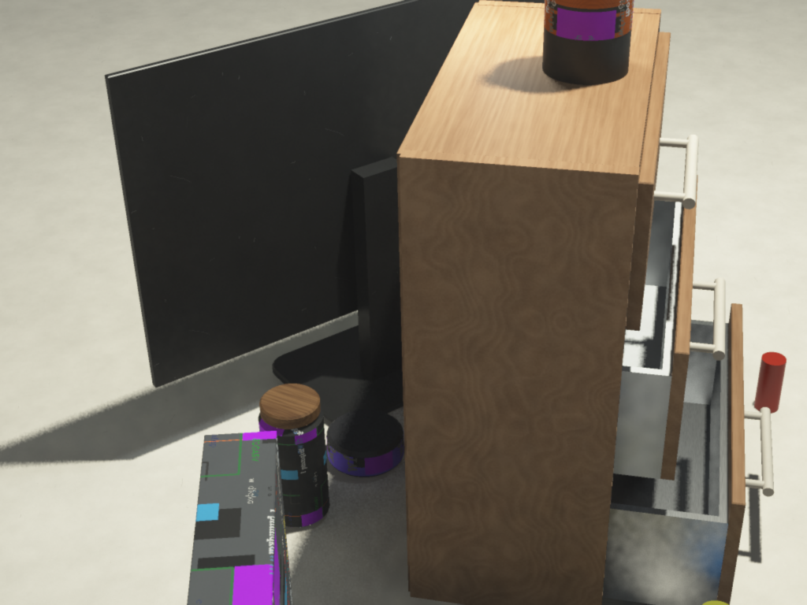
- the jar seen at x=299, y=450 depth estimate (centimeters): 124
- pixel x=533, y=133 depth estimate (centimeters): 100
- range to the cylinder seen at x=770, y=381 (centimeters): 143
- the monitor seen at x=279, y=195 camera distance (centimeters): 134
